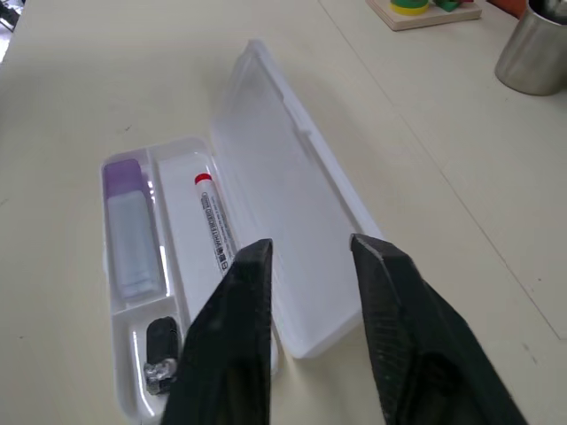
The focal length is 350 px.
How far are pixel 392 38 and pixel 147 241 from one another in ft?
1.400

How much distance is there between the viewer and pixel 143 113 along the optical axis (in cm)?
36.5

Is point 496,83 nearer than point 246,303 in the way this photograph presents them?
No

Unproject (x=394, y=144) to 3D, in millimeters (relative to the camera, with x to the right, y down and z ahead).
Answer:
(118, -70, 356)

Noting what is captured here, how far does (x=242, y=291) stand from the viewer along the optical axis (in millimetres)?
71

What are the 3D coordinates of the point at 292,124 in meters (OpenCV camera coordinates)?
(0.008, -0.052, 0.202)

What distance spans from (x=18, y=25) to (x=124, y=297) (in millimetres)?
477

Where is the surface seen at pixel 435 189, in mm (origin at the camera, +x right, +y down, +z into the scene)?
(146, -23, 325)

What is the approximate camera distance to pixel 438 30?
496 mm

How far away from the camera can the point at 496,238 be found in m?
0.296

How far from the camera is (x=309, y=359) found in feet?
0.725

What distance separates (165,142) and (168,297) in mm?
159

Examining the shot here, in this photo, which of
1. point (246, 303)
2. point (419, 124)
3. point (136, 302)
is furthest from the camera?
point (419, 124)

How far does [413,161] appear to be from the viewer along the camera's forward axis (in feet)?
1.129

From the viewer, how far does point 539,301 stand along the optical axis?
0.867 ft

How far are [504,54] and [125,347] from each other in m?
0.511

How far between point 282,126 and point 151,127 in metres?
0.192

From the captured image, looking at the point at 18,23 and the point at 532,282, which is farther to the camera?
the point at 18,23

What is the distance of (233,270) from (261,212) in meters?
0.175

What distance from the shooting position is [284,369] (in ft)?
0.719

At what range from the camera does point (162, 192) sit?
29.9 centimetres

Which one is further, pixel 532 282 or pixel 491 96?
pixel 491 96

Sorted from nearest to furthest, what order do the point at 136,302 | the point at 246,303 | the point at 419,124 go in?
the point at 246,303
the point at 136,302
the point at 419,124
